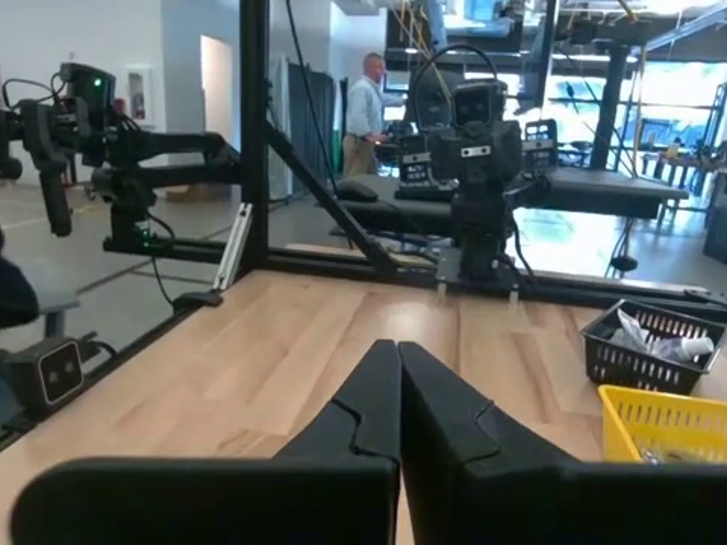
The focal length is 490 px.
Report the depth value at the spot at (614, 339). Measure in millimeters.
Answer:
Approximately 558 millimeters.
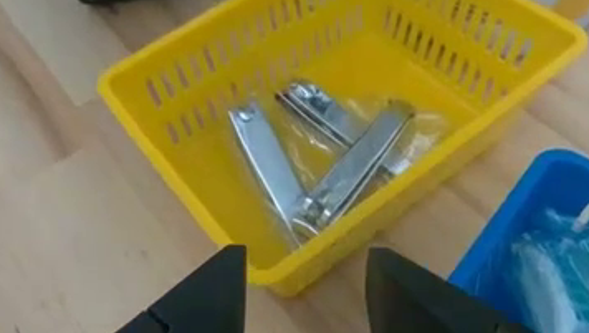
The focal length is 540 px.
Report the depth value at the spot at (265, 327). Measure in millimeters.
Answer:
Approximately 207 millimeters.
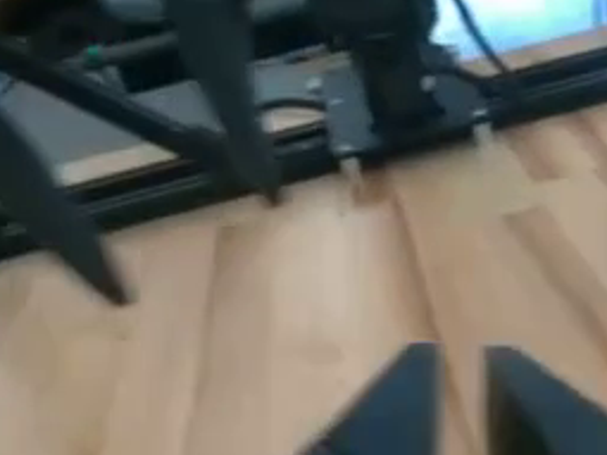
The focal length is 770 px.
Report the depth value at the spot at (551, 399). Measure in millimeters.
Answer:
Approximately 82 millimeters.
